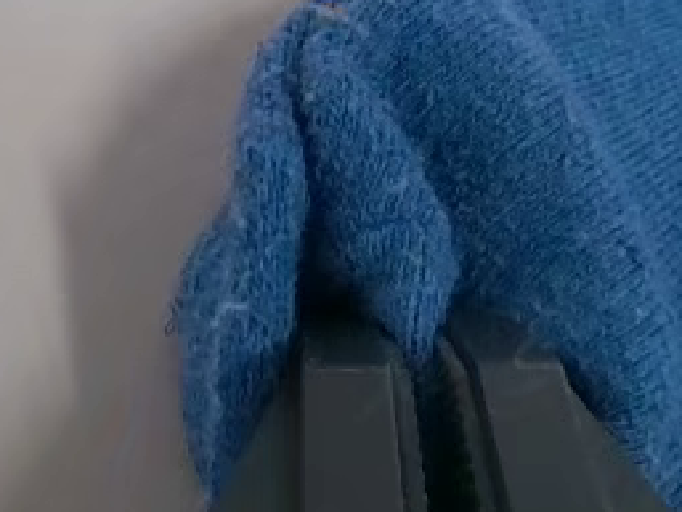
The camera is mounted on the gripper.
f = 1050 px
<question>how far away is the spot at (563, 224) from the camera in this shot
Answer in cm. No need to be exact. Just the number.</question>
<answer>10</answer>
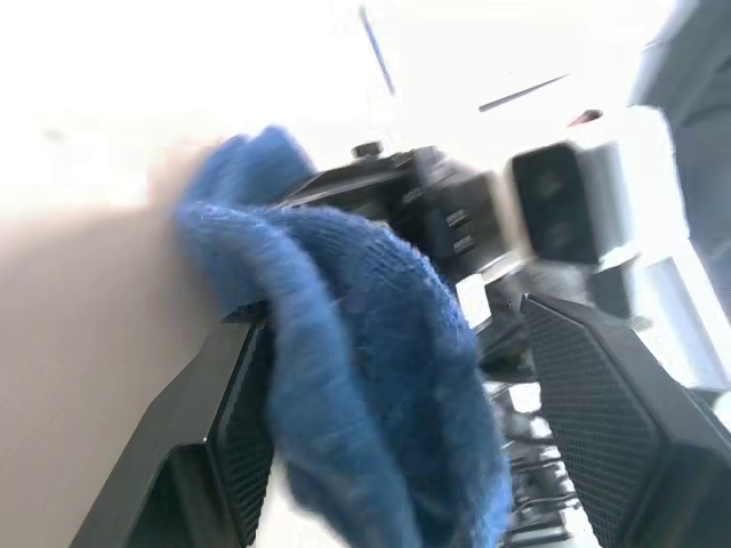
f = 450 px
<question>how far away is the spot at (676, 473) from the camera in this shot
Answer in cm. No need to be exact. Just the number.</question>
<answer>6</answer>
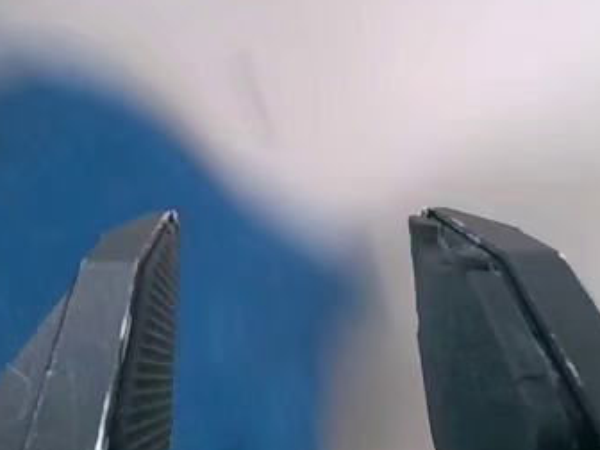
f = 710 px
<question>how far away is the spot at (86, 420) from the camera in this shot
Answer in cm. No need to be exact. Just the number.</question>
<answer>6</answer>
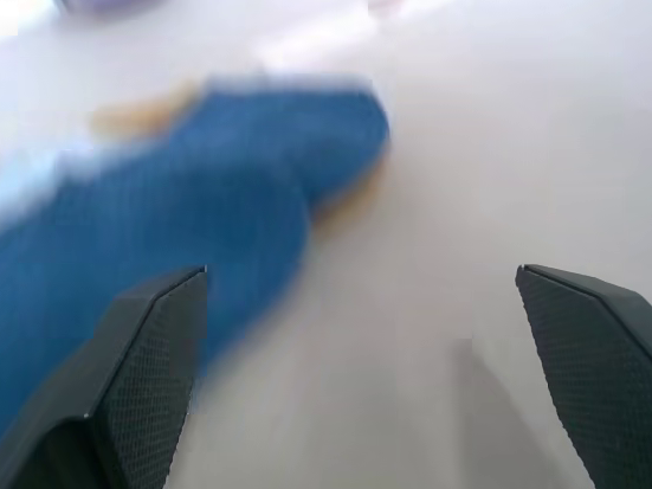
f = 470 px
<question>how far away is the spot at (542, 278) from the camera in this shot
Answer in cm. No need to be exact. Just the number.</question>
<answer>9</answer>
